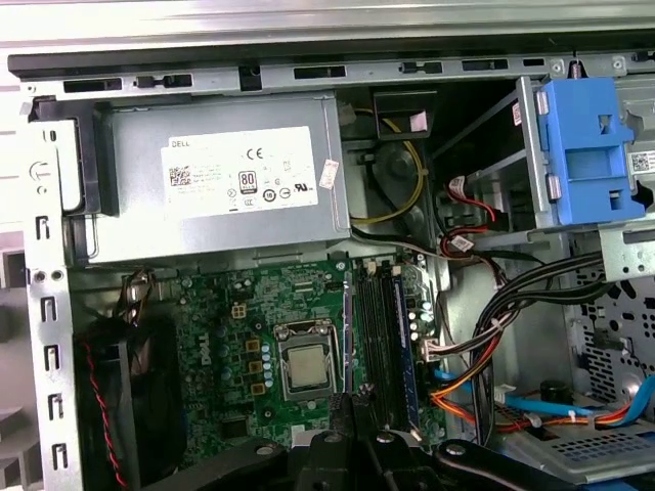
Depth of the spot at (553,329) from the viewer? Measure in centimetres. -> 39.8 cm
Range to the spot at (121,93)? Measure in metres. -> 0.197 m
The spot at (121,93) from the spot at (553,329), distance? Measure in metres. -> 0.413 m
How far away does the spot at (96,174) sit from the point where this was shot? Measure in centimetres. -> 19.3 cm
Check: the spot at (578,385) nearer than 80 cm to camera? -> yes
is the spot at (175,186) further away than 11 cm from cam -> yes
